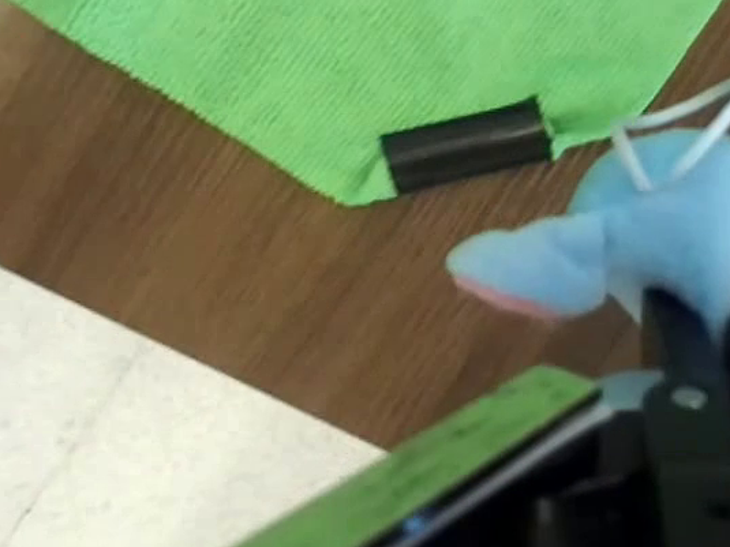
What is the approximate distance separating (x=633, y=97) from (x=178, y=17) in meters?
0.133

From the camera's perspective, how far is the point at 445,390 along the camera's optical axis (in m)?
0.328

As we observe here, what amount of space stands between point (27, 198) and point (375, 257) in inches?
3.93

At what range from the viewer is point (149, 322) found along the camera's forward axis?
0.322m

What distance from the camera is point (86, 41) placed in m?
0.293

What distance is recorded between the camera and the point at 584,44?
0.290 meters

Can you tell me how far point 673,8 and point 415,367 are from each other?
5.44 inches

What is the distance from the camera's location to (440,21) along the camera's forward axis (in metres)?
0.289

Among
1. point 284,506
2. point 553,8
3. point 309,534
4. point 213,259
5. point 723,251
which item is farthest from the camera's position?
point 284,506

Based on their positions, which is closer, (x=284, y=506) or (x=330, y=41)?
(x=330, y=41)

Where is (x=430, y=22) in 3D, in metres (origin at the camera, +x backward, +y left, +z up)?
(-0.289, -0.019, 0.073)

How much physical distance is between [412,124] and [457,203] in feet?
0.093

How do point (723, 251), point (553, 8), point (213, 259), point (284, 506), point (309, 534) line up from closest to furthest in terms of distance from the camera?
point (309, 534) < point (723, 251) < point (553, 8) < point (213, 259) < point (284, 506)

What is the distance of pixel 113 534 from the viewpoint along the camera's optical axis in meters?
1.159

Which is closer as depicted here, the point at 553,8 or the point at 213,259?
the point at 553,8

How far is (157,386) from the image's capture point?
3.589 feet

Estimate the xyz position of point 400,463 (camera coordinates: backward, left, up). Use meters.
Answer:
(-0.112, -0.004, -0.021)

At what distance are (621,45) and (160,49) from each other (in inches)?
5.19

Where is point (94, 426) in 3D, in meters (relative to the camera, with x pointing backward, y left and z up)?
(-1.108, 0.272, -0.157)

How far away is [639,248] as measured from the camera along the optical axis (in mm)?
159

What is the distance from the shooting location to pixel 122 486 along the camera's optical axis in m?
1.136

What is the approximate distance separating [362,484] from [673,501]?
33 millimetres

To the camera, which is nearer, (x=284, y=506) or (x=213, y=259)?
(x=213, y=259)
